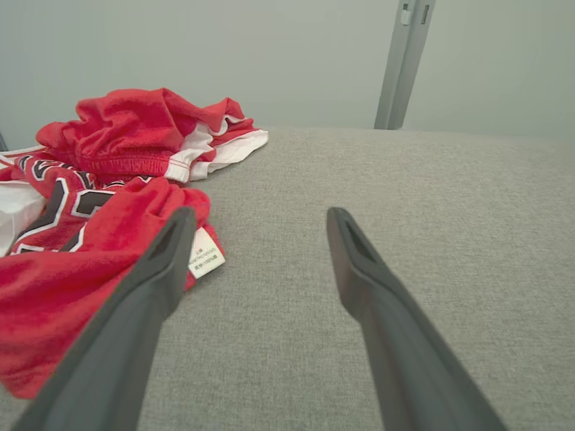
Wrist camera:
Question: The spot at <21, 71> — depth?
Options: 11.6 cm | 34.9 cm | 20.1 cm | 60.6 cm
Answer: 60.6 cm

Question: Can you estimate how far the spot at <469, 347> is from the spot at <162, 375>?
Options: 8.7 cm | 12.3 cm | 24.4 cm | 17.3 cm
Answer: 17.3 cm

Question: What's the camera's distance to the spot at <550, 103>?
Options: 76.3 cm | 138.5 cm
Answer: 76.3 cm

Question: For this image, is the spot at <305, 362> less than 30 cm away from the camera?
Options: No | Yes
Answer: Yes

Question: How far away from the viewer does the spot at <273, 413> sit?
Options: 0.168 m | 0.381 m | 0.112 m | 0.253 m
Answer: 0.168 m

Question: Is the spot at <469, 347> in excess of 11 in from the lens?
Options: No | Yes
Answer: No

